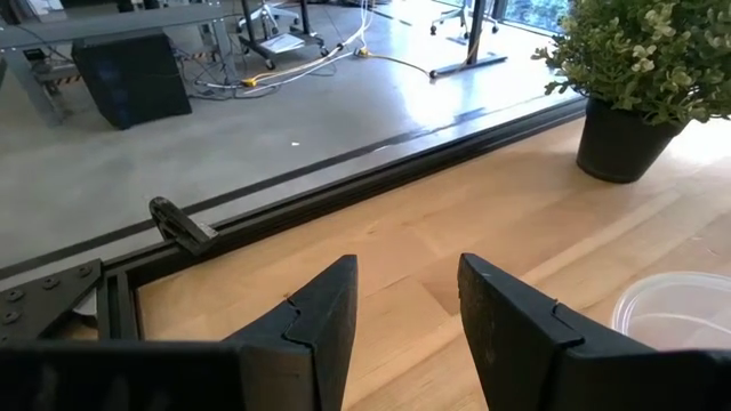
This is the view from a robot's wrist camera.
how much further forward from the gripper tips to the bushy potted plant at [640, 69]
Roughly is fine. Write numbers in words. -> One hundred eighty-nine millimetres
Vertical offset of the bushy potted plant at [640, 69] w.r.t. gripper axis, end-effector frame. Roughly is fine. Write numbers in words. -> Up by sixty millimetres
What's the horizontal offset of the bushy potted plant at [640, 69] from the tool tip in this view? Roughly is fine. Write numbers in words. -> Right by one hundred eighty-six millimetres
